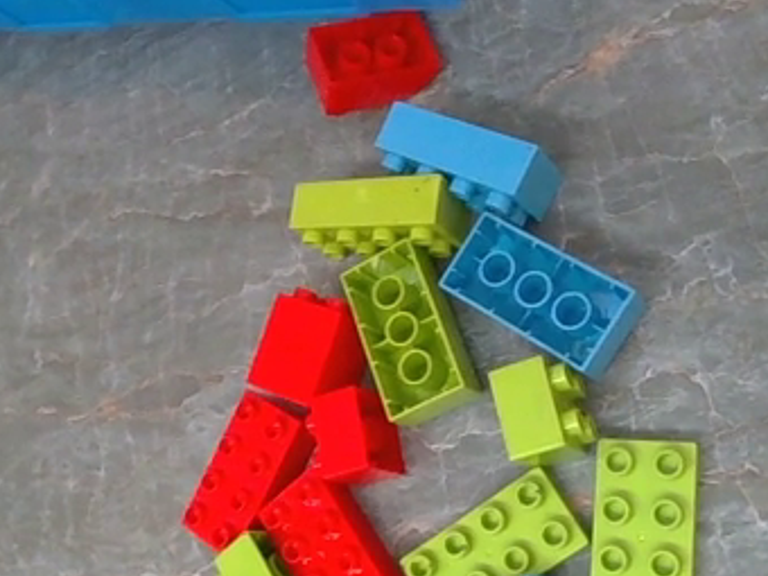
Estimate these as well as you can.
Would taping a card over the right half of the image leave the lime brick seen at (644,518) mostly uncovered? no
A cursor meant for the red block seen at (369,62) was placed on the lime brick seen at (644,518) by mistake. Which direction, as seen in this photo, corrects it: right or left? left
